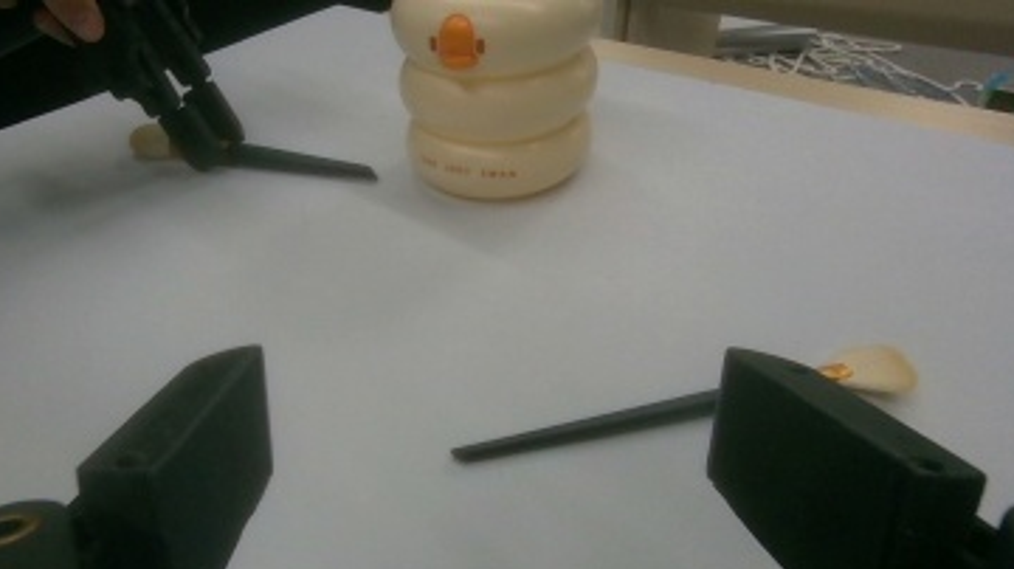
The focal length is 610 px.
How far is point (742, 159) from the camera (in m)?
0.342
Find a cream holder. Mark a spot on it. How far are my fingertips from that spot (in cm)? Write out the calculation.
Where the fingertips would meet: at (481, 374), depth ≈ 11.2 cm
Cream holder: at (499, 97), depth ≈ 28.2 cm
Ahead = object depth - fingertip depth = 28.2 - 11.2 = 17.0 cm
Right of the fingertips ≈ 2.2 cm
Down from the fingertips ≈ -11.8 cm
Total distance = sqrt(ahead^2 + right^2 + down^2) = sqrt(17.0^2 + 2.2^2 + (-11.8)^2) = 20.8 cm
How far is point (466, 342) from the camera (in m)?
0.252
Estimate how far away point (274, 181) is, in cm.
36.5
